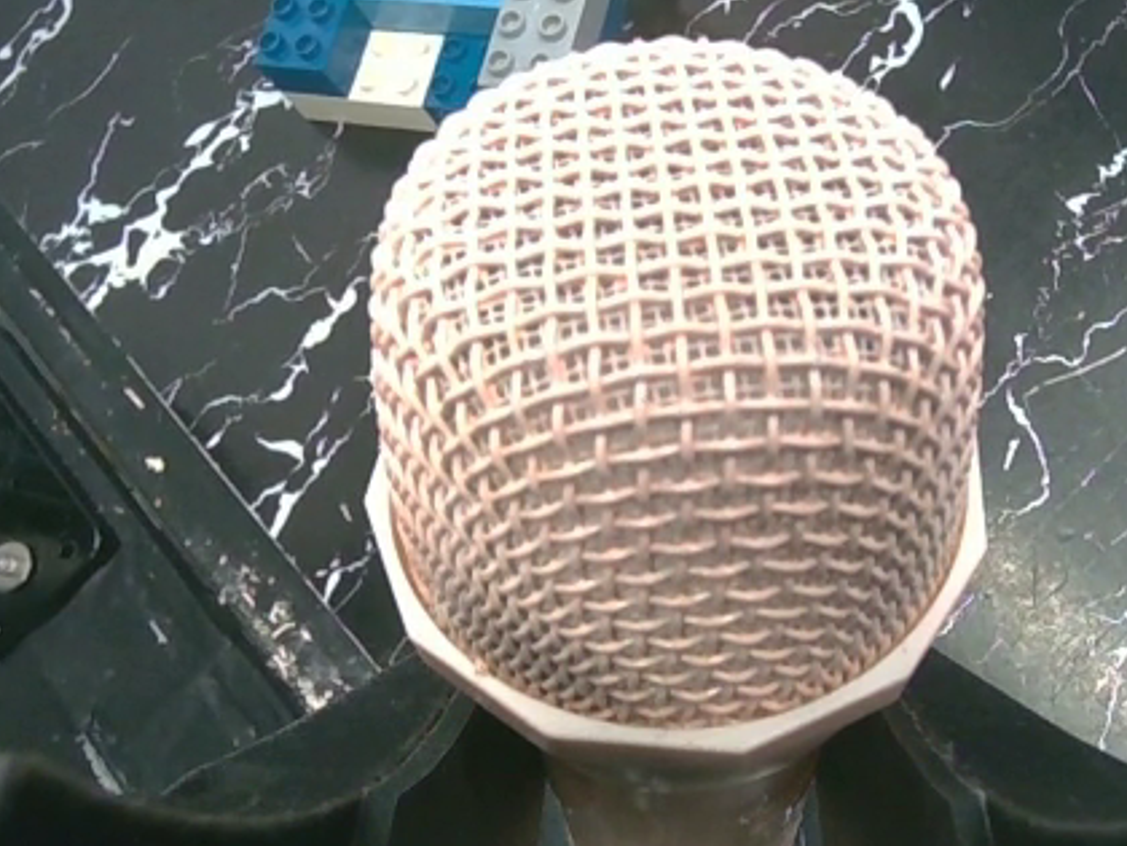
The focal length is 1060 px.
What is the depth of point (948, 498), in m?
0.077
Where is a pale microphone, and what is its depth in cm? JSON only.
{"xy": [677, 286], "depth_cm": 6.4}
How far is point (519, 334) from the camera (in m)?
0.064
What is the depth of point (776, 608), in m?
0.071
